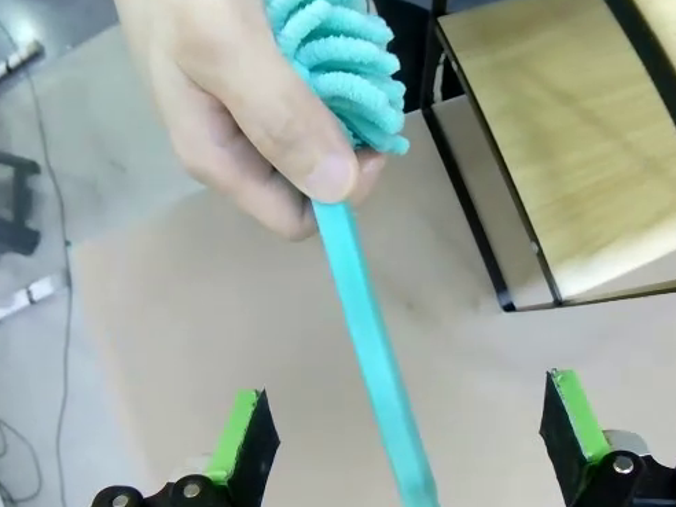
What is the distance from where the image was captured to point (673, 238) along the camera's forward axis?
0.868 feet

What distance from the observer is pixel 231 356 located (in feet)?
1.49

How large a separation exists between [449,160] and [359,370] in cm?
21.1

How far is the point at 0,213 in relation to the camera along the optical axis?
1.48 metres

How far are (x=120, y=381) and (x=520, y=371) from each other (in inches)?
15.25

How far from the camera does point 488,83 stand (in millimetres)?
294

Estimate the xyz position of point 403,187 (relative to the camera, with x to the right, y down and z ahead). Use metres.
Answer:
(0.060, -0.061, 0.456)

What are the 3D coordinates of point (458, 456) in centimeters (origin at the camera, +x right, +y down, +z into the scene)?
(10.6, 18.4, 41.5)

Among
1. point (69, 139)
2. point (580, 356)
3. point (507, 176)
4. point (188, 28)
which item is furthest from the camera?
point (69, 139)

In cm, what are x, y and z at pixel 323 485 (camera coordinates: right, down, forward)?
(-1.6, 21.4, 42.6)

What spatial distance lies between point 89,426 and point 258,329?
1.26 m

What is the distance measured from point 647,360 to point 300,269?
343 millimetres

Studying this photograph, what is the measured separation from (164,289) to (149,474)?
19.0 cm

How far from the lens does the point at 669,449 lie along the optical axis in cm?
38.6

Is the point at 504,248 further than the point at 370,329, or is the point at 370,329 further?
the point at 504,248

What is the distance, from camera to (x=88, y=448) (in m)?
1.37

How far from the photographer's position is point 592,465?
0.299 ft

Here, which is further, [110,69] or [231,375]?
[110,69]

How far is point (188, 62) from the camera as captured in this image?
13.0cm

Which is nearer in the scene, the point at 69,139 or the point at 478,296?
the point at 478,296

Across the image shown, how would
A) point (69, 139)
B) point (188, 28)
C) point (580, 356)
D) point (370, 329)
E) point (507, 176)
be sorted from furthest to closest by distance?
point (69, 139)
point (580, 356)
point (507, 176)
point (370, 329)
point (188, 28)

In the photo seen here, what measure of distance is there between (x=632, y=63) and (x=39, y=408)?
69.94 inches

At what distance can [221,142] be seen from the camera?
145 millimetres
